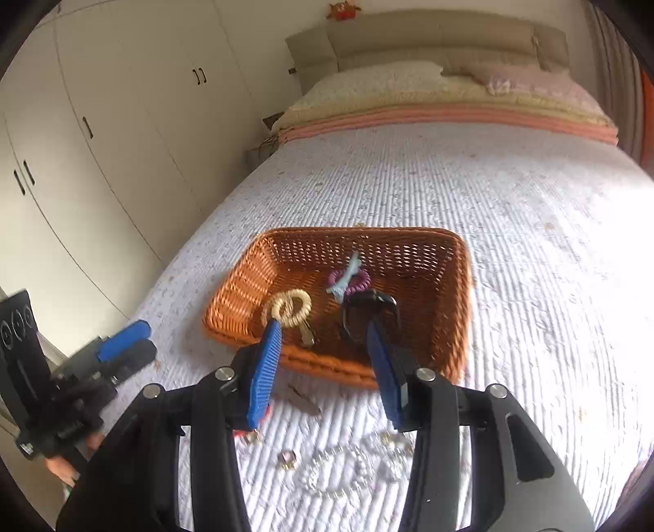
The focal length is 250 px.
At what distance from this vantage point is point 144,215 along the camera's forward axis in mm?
1006

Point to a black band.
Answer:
(372, 303)

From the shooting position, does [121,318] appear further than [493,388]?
Yes

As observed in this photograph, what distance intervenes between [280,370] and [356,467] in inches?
5.63

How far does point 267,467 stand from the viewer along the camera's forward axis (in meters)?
0.19

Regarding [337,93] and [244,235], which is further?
[337,93]

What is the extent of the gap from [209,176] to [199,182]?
9.6cm

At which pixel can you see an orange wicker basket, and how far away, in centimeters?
(454,295), 21.8 centimeters

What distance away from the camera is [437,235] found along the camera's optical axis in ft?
0.89

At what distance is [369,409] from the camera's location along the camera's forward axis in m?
0.22

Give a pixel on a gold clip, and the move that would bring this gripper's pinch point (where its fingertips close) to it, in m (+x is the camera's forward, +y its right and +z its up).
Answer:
(305,399), offset (0.111, -0.023, -0.105)

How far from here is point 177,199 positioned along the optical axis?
1.19 meters

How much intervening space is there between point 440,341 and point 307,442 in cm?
16.5

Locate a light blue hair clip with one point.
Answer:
(346, 278)

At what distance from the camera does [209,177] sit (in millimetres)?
1399

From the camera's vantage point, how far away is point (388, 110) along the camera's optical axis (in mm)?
860

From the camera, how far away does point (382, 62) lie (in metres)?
1.10

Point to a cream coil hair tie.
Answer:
(291, 308)

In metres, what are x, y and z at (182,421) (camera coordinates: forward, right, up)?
(0.063, -0.049, -0.053)

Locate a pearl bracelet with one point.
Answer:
[339,471]

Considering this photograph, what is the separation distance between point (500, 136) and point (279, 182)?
2.484 ft

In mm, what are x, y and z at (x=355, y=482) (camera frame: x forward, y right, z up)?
(166, 27, -198)
